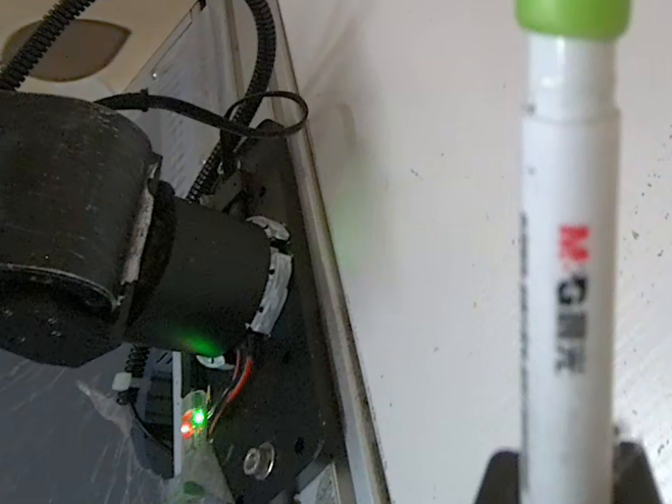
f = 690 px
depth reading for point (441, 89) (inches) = 13.3
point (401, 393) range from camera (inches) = 12.1
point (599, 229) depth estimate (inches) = 2.4
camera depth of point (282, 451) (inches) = 13.2
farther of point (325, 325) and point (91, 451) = point (91, 451)
